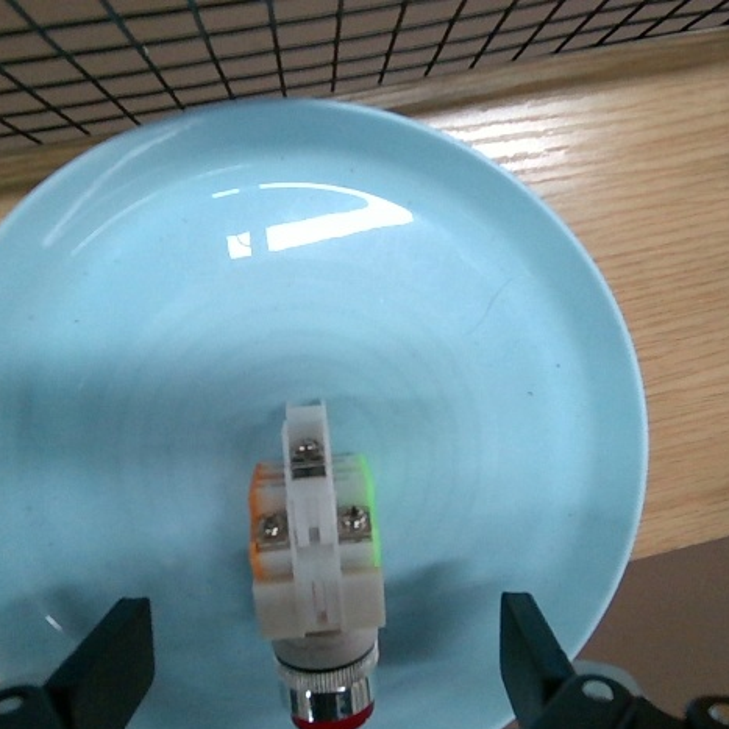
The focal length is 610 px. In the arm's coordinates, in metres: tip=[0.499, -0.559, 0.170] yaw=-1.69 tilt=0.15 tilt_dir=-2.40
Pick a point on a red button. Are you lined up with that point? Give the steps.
Red button: pixel (314, 564)
Going straight down, the gripper lands at: (329, 610)
Gap right in the image ≈ -0.003 m
Gap up in the image ≈ 0.026 m
Image right, in the arm's axes = (cos(yaw), sin(yaw)) = (cos(-1.69), sin(-1.69)) = (-0.119, -0.993)
Image up, in the arm's axes = (-sin(yaw), cos(yaw)) = (0.993, -0.119)
Move = gap right × image right + gap up × image up = -0.003 × (-0.119, -0.993) + 0.026 × (0.993, -0.119) = (0.026, 0.000) m
Goal = tip + move = (0.499, -0.559) + (0.026, 0.000) = (0.525, -0.559) m
Distance to move = √(0.026² + 0.000²) = 0.026 m
Lined up (within 0.02 m)? 0.026 ≥ 0.02, so no
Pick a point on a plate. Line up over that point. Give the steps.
Plate: pixel (97, 361)
Going straight down, the gripper lands at: (329, 610)
Gap right in the image ≈ -0.059 m
Gap up in the image ≈ 0.069 m
Image right, in the arm's axes = (cos(yaw), sin(yaw)) = (cos(-1.69), sin(-1.69)) = (-0.119, -0.993)
Image up, in the arm's axes = (-sin(yaw), cos(yaw)) = (0.993, -0.119)
Move = gap right × image right + gap up × image up = -0.059 × (-0.119, -0.993) + 0.069 × (0.993, -0.119) = (0.076, 0.050) m
Goal = tip + move = (0.499, -0.559) + (0.076, 0.050) = (0.575, -0.509) m
Distance to move = √(0.076² + 0.050²) = 0.091 m
Lined up before moving (within 0.02 m)? 0.091 ≥ 0.02, so no
